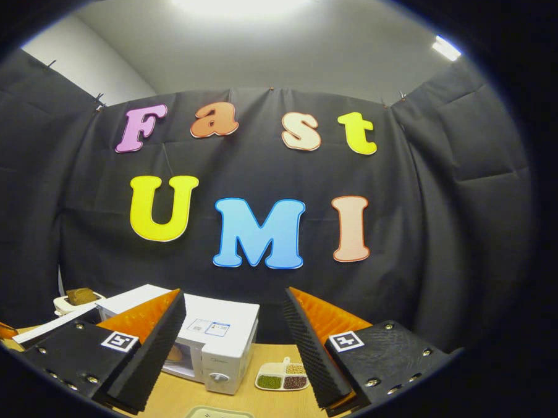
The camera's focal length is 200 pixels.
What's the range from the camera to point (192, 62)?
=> The distance between the lens and point (192, 62) is 1.464 m.
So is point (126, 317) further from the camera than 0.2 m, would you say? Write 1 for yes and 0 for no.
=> 0
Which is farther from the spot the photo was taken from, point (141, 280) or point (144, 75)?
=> Of point (141, 280) and point (144, 75), the one farther from the camera is point (144, 75).
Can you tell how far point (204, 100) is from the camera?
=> The camera's distance to point (204, 100) comes out to 0.853 m.
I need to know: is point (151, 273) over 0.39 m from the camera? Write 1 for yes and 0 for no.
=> 1
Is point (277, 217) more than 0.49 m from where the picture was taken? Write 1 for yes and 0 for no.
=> 1
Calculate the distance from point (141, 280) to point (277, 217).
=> As the crow flies, point (141, 280) to point (277, 217) is 0.648 m.
